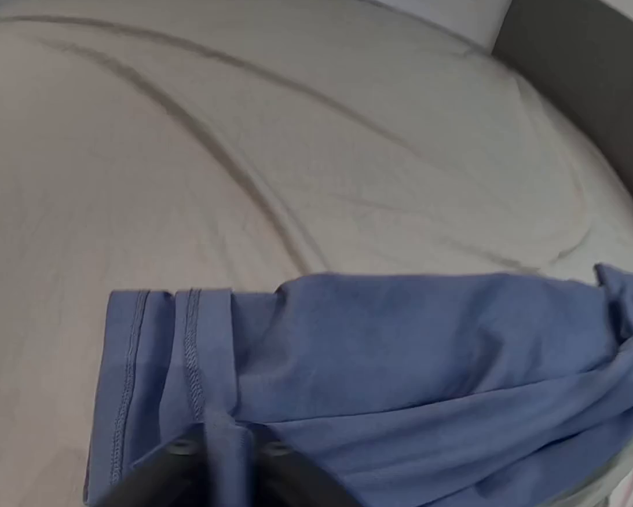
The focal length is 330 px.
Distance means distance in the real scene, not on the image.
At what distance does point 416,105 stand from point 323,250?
0.310m

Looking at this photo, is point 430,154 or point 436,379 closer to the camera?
point 436,379

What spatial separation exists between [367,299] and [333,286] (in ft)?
0.061

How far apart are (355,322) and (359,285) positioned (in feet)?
0.072

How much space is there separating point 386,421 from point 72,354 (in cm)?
15.2

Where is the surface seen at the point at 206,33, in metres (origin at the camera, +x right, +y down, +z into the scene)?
(-0.140, -0.333, 0.406)

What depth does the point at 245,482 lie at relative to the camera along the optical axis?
0.248ft

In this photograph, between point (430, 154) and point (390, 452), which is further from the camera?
point (430, 154)

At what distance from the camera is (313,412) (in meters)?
0.130

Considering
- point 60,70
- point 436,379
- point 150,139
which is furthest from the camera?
point 60,70

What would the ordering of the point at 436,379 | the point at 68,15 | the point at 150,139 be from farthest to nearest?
1. the point at 68,15
2. the point at 150,139
3. the point at 436,379

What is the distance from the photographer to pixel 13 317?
119mm

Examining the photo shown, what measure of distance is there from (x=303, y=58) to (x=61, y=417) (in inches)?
18.53

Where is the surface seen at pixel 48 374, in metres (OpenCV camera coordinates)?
(-0.124, 0.057, 0.113)

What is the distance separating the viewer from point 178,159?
0.221 metres

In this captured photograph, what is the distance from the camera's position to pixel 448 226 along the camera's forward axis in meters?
0.262

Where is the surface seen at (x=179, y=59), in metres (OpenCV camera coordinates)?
(-0.146, -0.235, 0.327)

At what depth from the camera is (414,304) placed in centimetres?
17.6

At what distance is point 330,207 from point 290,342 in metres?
0.117

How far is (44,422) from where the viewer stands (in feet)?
0.325

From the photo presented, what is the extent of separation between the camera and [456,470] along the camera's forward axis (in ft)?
0.434

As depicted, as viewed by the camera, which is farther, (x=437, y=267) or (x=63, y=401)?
(x=437, y=267)

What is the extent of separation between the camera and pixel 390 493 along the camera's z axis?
0.401 feet
